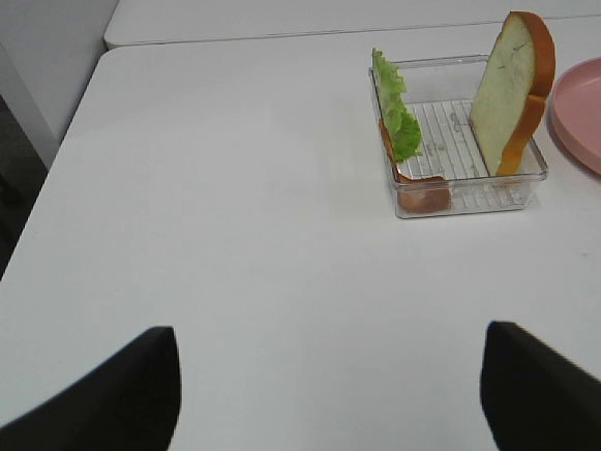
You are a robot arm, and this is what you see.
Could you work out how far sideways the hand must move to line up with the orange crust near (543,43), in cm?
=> right 17.6
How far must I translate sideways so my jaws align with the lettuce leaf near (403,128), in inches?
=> right 3.0
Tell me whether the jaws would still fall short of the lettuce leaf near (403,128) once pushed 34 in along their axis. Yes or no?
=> No.
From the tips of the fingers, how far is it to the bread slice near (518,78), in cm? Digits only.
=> 38.8
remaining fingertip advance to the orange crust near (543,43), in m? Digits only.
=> 0.332
